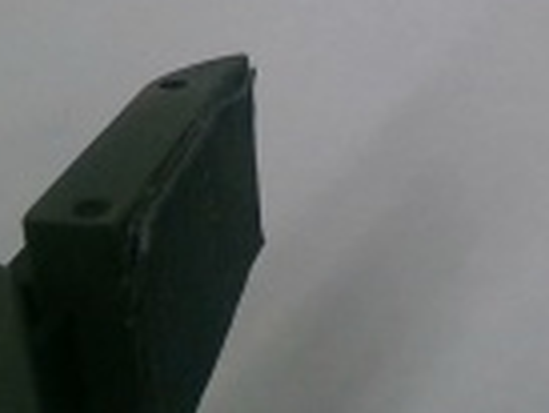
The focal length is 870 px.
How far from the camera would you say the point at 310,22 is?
17.7 centimetres

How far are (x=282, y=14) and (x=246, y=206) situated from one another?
0.266 feet

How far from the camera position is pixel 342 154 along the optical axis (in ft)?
0.549

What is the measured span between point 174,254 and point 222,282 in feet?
0.051

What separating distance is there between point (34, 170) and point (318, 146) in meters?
0.050

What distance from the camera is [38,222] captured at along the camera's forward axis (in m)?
0.076

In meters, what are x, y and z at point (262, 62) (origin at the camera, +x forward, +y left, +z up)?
(0.174, 0.002, 0.028)

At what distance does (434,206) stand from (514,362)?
0.032m

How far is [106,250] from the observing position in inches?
2.91

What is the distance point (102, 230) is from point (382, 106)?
0.106 meters

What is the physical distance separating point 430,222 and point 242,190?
2.64 inches

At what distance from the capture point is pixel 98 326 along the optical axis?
77 millimetres

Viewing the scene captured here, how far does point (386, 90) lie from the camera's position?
17.3cm

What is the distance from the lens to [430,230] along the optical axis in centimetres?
16.2

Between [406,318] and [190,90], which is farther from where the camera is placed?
[406,318]

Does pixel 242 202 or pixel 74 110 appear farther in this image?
pixel 74 110

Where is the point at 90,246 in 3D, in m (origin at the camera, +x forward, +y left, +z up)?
(0.074, 0.014, -0.003)

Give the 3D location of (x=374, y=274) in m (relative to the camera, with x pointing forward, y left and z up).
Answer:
(0.159, -0.018, -0.012)

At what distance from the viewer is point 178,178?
0.083 metres

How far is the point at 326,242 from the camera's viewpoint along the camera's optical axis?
0.527ft
